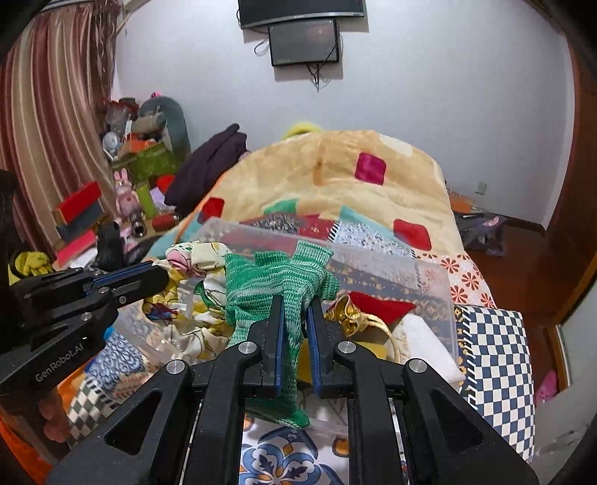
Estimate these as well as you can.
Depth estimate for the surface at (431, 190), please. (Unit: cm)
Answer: 56.8cm
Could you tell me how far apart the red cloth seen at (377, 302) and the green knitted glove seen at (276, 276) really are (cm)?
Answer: 8.3cm
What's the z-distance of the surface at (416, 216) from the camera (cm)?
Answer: 49.9cm
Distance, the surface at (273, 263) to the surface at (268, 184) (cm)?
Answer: 54.8cm
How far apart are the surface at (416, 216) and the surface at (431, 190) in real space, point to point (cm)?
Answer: 15.4cm
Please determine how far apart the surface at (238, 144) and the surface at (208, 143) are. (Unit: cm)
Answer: 13.2cm
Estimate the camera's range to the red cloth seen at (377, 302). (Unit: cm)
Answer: 15.9cm
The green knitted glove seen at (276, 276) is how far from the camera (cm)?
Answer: 12.6cm
